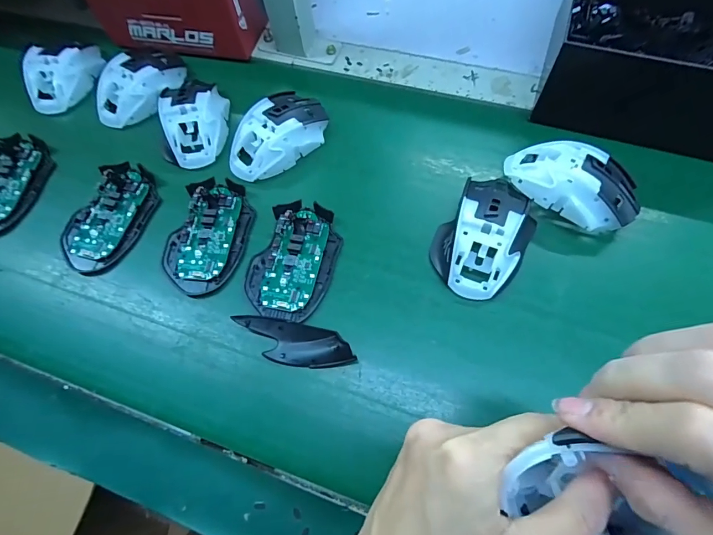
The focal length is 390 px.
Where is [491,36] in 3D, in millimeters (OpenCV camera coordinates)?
(162, -277, 467)

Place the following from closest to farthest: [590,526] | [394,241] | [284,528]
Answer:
[590,526]
[284,528]
[394,241]

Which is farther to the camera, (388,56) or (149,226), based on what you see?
(388,56)

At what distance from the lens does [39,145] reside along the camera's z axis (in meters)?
0.417

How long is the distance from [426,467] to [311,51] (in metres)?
0.462

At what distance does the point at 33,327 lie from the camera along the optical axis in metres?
0.344

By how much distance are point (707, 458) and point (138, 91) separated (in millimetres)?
519

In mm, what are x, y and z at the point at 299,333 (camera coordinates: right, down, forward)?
(-47, 54, 321)

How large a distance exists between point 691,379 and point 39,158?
1.788 ft

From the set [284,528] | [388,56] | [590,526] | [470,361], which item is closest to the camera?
[590,526]

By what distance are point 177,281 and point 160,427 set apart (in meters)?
0.121

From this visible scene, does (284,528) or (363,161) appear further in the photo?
(363,161)

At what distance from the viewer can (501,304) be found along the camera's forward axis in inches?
12.79

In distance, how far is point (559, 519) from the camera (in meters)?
0.139

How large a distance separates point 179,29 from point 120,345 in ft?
1.193

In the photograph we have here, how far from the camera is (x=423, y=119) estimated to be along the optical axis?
0.424 metres

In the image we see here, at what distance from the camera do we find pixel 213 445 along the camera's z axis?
0.300 metres

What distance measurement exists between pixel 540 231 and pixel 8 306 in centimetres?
48.4

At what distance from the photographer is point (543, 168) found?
0.336 metres

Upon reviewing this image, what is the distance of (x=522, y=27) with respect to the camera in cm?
46.6

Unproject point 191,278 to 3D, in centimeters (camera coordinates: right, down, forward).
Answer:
(-14.6, 1.0, 34.5)

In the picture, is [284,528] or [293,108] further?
[293,108]

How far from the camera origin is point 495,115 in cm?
41.7
